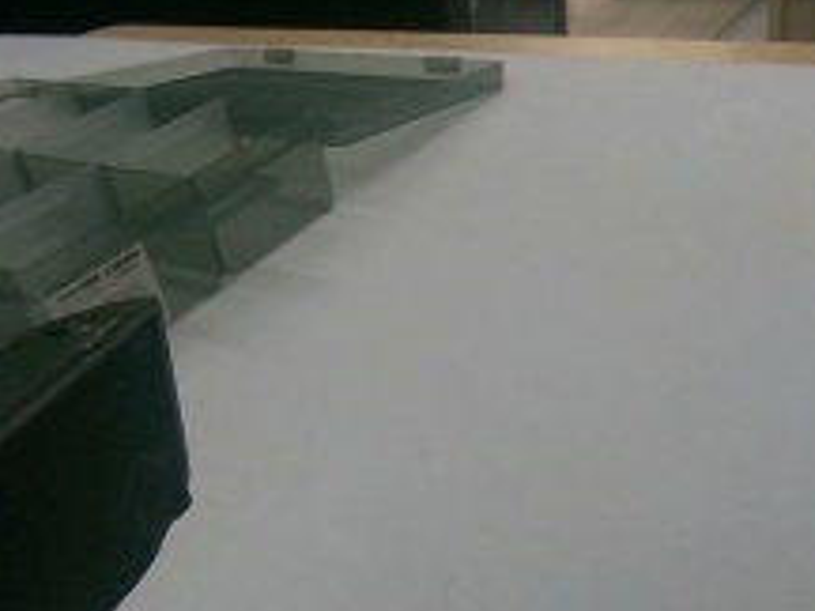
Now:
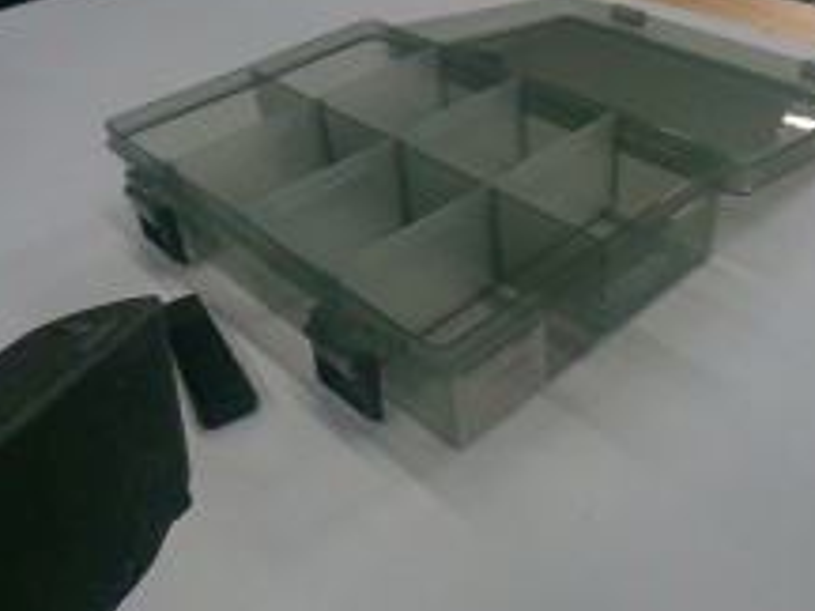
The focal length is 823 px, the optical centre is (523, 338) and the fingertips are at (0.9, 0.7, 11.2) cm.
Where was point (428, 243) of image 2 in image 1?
[43, 217]
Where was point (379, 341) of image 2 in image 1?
out of view
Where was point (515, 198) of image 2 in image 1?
[119, 167]
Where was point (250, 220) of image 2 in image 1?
out of view
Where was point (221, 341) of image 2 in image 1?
out of view
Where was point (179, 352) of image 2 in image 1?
out of view
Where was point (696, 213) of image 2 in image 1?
[298, 159]
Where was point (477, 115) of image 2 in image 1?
[105, 126]
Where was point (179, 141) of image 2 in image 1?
out of view
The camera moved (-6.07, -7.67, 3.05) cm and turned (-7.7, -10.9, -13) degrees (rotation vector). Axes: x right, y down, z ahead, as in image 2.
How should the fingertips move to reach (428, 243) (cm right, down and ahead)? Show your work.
In image 1: (43, 217)
Lens distortion: small
With the camera's turn undone = (43, 217) rotated by (7.7, 10.9, 13) degrees = (268, 33)
Parallax in y = 33 - 243 = -210 px
Pixels from centre = 33 - 338 = -305 px
Depth = (focal length * move down - pixels from centre * move ahead) / parallax = (823 * (-7.67) - (-305) * 3.05) / (-210) = (-6312.41 - (-930.25)) / (-210) = -5382.16 / (-210) = 25.6 cm
Right of the camera = (x - centre x) * depth / focal length = (428 - 523) * 25.6 / 823 = -3.0 cm
Down from the camera = (y - centre y) * depth / focal length = (243 - 338) * 25.6 / 823 = -3.0 cm
From the fingertips = (right, down, depth) - fingertips = (-3.0, -3.0, 25.6) - (0.9, 0.7, 11.2) = (-3.9, -3.7, 14.4) cm
Is that point where the fingertips would close? no
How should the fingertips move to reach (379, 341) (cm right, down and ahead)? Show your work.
In image 1: out of view, so can't triangulate
Depth by eye ≈ 22.1 cm
Right of the camera = (x - centre x) * depth / focal length = (379 - 523) * 22.1 / 823 = -3.9 cm
Down from the camera = (y - centre y) * depth / focal length = (341 - 338) * 22.1 / 823 = 0.1 cm
From the fingertips = (right, down, depth) - fingertips = (-3.9, 0.1, 22.1) - (0.9, 0.7, 11.2) = (-4.8, -0.6, 10.9) cm
Is that point where the fingertips would close? no
